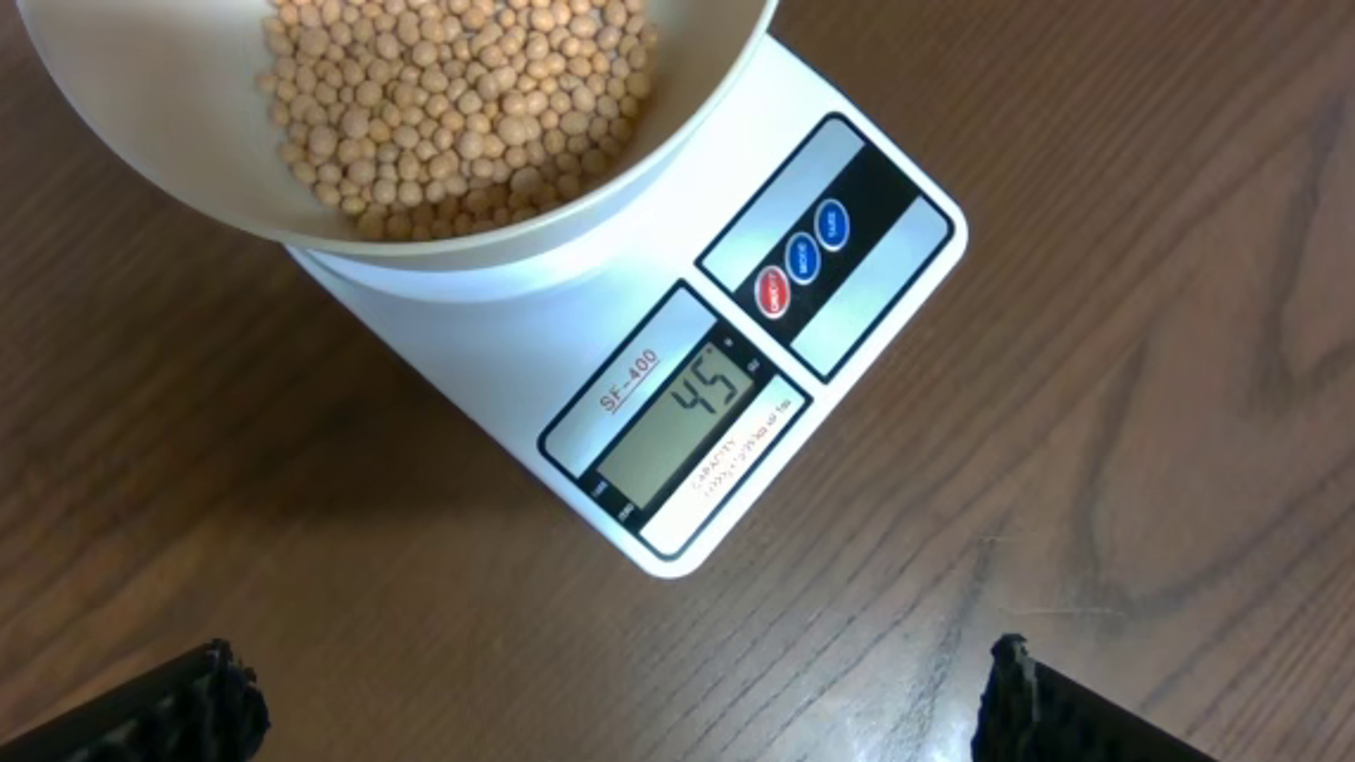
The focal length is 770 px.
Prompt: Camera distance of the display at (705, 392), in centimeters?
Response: It's about 23.8cm away.

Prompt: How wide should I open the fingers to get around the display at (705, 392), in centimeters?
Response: 1.8cm or so.

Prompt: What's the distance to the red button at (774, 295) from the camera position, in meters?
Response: It's about 0.242m away.

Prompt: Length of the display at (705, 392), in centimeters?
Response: Around 5.2cm, longest side.

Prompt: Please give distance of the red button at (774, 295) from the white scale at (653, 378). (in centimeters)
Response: 4.7cm

